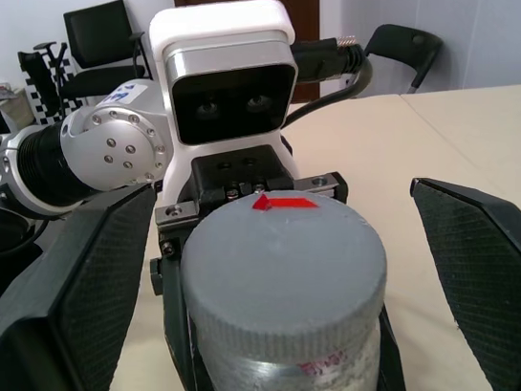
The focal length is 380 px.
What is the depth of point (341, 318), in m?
0.079
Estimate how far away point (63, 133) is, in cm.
23.1
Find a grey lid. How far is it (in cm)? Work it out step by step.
Pixel: (284, 283)
Edges: (183, 276), (385, 276)
Size in pixels = 385 - 183 = 202 px
Physical size: about 4.8 cm
Depth = focal length * physical size / size in pixels = 380 * 4.8 / 202 = 9.0 cm
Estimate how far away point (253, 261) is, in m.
0.089
